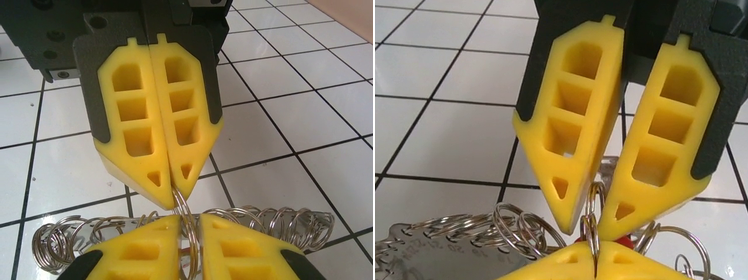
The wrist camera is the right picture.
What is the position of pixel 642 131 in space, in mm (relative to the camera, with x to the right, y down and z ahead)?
(23, -2, 92)

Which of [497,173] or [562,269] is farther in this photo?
[497,173]

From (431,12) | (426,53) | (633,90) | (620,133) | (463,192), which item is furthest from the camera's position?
(431,12)

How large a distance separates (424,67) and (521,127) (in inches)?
13.29

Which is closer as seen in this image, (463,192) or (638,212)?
(638,212)

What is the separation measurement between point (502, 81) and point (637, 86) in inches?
6.06

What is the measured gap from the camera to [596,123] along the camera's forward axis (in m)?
0.096

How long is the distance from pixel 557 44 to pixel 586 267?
2.50 inches

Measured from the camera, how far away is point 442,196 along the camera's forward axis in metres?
0.269

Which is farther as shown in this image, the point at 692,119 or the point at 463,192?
the point at 463,192

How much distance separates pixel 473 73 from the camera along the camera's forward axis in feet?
1.276

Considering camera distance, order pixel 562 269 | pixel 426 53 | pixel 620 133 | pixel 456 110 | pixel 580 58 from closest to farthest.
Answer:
pixel 562 269
pixel 580 58
pixel 620 133
pixel 456 110
pixel 426 53

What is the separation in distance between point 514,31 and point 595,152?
1.299 ft

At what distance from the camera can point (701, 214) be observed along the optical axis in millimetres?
254

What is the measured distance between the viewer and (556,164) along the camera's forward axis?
0.324ft

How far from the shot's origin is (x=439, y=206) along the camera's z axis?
262 millimetres

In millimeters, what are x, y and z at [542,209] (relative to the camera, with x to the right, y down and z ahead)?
(-14, 54, 260)

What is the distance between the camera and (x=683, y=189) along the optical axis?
9.0 centimetres

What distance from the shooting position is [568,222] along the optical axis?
0.318 ft

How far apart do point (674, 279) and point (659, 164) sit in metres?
0.036

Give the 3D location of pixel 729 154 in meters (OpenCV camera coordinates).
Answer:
(0.159, 0.014, 0.299)

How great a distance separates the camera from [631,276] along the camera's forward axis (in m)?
0.071

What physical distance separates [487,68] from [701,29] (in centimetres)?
33.6
